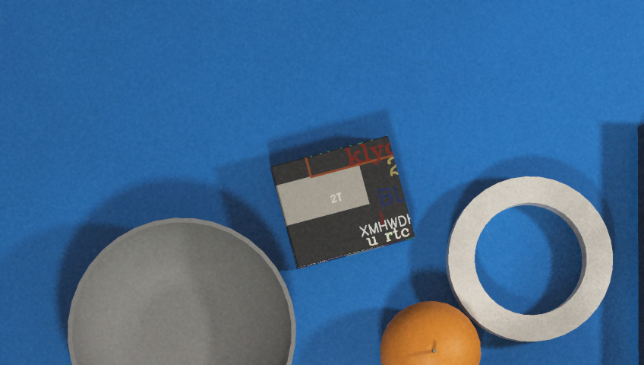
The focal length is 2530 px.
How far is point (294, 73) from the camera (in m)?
1.74
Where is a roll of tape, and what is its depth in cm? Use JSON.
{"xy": [586, 236], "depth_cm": 170.7}
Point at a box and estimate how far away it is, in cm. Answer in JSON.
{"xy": [342, 202], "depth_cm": 169.9}
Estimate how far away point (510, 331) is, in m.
1.70
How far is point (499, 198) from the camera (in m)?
1.71
